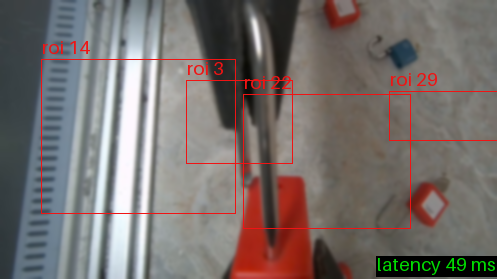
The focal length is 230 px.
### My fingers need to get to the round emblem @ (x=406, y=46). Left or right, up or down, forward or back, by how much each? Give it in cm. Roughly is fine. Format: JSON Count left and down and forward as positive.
{"left_cm": -22, "down_cm": -2, "forward_cm": 33}

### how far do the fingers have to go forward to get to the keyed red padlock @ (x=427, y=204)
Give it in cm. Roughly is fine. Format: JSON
{"value_cm": 19}

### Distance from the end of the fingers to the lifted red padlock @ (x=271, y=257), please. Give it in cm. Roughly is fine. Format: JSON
{"value_cm": 4}

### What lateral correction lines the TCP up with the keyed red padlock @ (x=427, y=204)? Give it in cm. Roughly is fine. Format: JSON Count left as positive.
{"left_cm": -22}

